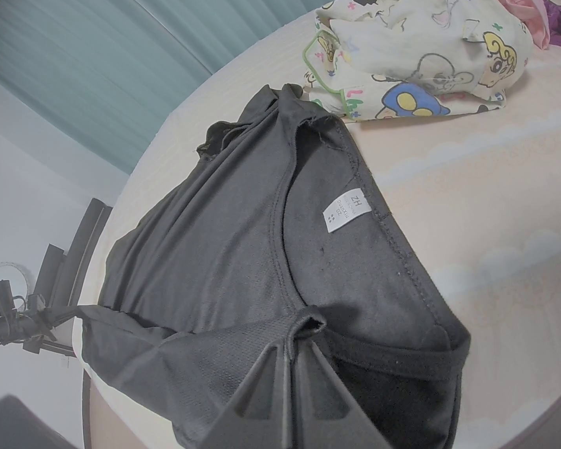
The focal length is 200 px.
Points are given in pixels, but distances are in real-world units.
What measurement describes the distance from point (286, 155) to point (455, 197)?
5.54 inches

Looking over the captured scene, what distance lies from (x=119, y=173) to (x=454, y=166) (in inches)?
120.43

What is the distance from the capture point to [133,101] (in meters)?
1.469

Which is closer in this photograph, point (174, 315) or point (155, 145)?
point (174, 315)

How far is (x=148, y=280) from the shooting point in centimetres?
23.4

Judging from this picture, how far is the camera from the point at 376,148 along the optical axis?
0.141 meters

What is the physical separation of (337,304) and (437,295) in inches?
2.08

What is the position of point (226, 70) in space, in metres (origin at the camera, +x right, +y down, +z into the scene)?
(-0.246, -0.700, 0.789)

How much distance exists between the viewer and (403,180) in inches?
4.67

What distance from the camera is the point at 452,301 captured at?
75 millimetres

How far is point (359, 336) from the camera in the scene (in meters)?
0.090

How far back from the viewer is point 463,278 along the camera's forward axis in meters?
0.077

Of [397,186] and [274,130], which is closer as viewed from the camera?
[397,186]

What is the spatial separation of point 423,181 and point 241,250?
0.469 ft

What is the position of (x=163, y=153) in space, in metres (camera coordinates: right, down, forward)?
(-0.374, -0.230, 0.584)

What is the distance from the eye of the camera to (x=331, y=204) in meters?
0.137

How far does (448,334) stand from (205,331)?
15.3 cm

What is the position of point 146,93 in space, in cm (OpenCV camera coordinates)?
(-117.5, -115.5, 141.7)

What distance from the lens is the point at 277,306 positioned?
125 mm

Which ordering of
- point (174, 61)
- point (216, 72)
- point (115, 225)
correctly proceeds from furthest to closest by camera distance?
point (174, 61)
point (216, 72)
point (115, 225)

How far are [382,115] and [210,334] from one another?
0.661ft

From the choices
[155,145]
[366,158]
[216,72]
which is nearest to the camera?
[366,158]

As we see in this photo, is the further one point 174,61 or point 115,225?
point 174,61
